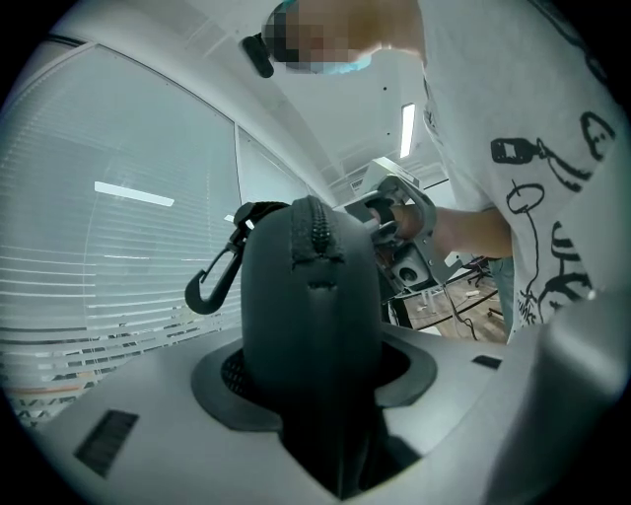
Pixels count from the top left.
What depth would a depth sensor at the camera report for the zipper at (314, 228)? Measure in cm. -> Estimated at 6.7 centimeters.
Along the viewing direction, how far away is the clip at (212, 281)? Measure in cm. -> It's roughly 42.1 centimeters from the lens.
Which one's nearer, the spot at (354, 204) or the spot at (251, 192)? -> The spot at (354, 204), it seems.
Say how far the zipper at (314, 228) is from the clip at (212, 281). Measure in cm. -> It's about 50.0 centimeters.
